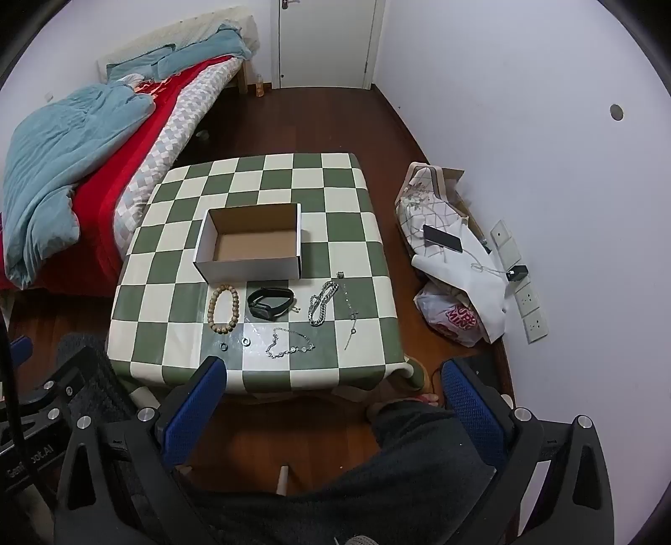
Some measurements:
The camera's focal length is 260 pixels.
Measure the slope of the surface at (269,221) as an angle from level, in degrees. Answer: 85°.
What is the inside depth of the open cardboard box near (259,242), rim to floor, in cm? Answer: 6.8 centimetres.
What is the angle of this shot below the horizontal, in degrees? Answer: 59°.
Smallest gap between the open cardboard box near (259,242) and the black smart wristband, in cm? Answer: 1.9 centimetres.
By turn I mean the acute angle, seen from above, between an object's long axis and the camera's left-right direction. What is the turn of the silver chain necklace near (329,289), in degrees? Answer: 70°.
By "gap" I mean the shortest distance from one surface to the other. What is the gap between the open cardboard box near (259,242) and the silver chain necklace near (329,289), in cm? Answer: 3.6 centimetres.
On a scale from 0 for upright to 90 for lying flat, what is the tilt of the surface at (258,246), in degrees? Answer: 89°.
